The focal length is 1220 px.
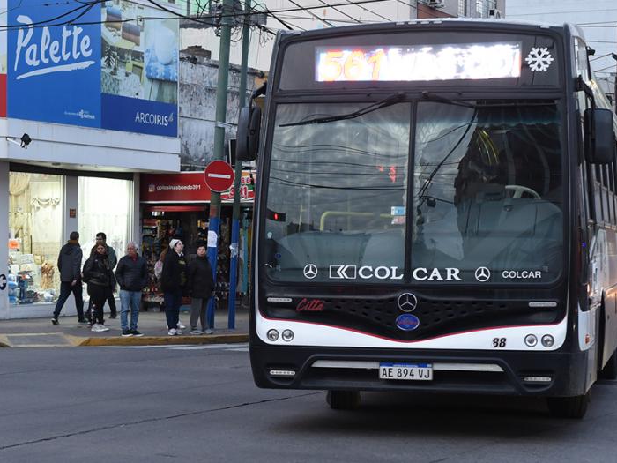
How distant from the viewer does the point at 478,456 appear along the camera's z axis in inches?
359

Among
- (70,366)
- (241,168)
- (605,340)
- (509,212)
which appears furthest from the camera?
(241,168)

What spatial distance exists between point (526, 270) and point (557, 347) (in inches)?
24.8

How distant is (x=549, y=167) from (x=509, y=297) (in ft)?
3.57

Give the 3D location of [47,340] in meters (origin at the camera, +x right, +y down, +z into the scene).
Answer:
(-4.58, 1.92, 21.51)

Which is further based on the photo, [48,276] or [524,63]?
[48,276]

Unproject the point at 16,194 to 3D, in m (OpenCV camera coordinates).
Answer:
(-6.28, -0.80, 26.36)

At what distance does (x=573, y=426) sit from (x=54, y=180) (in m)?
18.8

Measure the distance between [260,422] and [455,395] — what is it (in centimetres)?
308

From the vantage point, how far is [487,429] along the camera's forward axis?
1063 cm

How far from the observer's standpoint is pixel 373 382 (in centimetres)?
963

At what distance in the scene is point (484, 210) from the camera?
9.53 metres

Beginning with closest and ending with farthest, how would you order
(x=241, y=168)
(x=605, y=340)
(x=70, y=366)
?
(x=605, y=340)
(x=70, y=366)
(x=241, y=168)

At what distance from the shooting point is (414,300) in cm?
947

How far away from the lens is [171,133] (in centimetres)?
2930

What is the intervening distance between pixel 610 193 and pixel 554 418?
3.04 m

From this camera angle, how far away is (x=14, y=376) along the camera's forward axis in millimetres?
15088

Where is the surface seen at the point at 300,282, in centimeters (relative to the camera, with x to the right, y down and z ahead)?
(-7, 41, 972)

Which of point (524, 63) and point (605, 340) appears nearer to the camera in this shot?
point (524, 63)

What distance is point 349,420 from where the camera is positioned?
11.2 m

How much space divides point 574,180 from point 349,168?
177 centimetres

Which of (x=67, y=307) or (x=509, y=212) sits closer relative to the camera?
(x=509, y=212)

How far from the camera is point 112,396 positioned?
42.4 ft
